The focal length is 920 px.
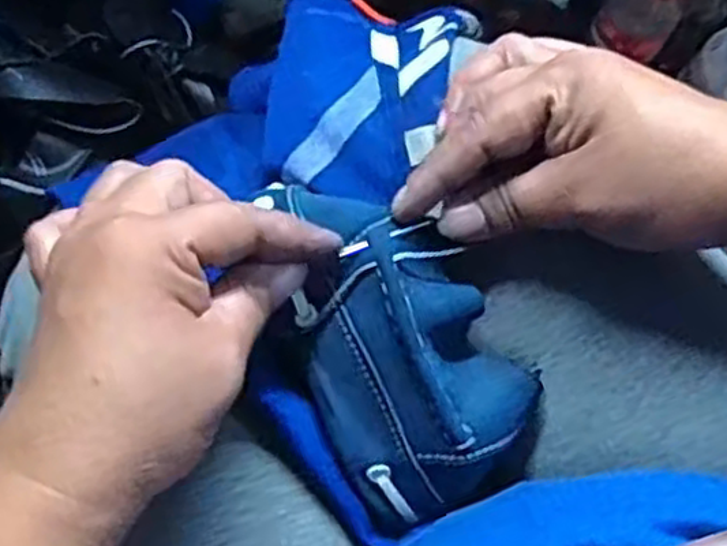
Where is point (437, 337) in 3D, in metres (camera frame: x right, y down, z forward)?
(0.027, 0.023, 0.337)

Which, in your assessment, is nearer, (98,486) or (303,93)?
(98,486)

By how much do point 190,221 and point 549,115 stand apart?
5.14 inches

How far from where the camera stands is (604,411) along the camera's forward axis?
0.346 meters

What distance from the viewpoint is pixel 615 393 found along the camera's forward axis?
34.6 centimetres

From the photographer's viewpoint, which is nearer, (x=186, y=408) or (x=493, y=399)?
(x=186, y=408)

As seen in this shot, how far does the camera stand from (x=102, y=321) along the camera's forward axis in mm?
261

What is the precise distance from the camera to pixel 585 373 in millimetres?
348

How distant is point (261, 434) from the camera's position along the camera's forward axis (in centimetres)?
34.2

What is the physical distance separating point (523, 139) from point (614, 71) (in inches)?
1.51

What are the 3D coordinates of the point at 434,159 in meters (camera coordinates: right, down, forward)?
(0.026, -0.042, 0.334)

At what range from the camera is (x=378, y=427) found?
1.106 ft

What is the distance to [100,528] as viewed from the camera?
254 mm

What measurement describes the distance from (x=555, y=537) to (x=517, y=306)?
0.092 m

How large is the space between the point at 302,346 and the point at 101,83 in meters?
0.387

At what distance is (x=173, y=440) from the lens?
0.873ft

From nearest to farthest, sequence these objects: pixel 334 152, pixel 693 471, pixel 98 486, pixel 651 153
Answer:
1. pixel 98 486
2. pixel 651 153
3. pixel 693 471
4. pixel 334 152

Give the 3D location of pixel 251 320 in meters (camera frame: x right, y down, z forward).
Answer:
(-0.036, 0.015, 0.298)

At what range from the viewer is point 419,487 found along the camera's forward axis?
1.128 ft

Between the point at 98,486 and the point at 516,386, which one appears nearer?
the point at 98,486

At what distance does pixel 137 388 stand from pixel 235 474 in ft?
0.294

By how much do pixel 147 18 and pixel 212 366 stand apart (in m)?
0.451

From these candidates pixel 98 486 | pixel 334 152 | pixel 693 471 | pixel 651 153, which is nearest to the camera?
pixel 98 486
